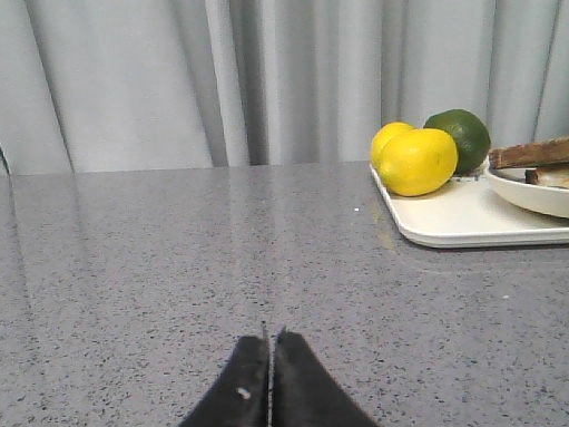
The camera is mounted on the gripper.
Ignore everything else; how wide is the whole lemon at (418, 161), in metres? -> roughly 0.074 metres
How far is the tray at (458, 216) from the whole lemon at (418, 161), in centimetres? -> 6.6 centimetres
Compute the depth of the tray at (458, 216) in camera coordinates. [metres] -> Roughly 0.468 metres.
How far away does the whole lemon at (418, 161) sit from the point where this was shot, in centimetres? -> Its depth is about 49.9 centimetres.
